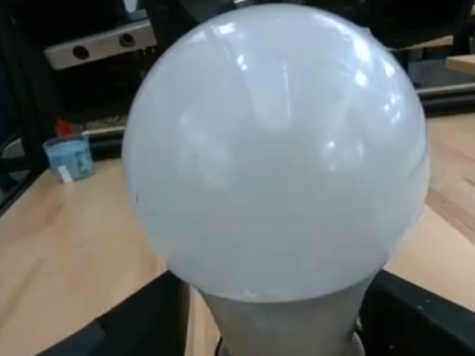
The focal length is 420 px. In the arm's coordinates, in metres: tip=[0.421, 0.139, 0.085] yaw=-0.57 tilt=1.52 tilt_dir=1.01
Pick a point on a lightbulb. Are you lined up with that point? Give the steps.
Lightbulb: at (275, 204)
Where the gripper would land if lowered straight down: below the image
Gap right in the image ≈ -0.002 m
Gap up in the image ≈ -0.038 m (as if seen from straight overhead; perspective puts the point's pixel above the landing spot)
Image right, in the arm's axes = (cos(yaw), sin(yaw)) = (cos(-0.57), sin(-0.57)) = (0.842, -0.540)
Image up, in the arm's axes = (-sin(yaw), cos(yaw)) = (0.540, 0.842)
Move = gap right × image right + gap up × image up = -0.002 × (0.842, -0.540) + (-0.038) × (0.540, 0.842) = (-0.022, -0.031) m
Goal = tip + move = (0.421, 0.139) + (-0.022, -0.031) = (0.399, 0.108) m
Length of the move = √((-0.022)² + (-0.031)²) = 0.038 m
Lined up (within 0.02 m)? 0.038 ≥ 0.02, so no
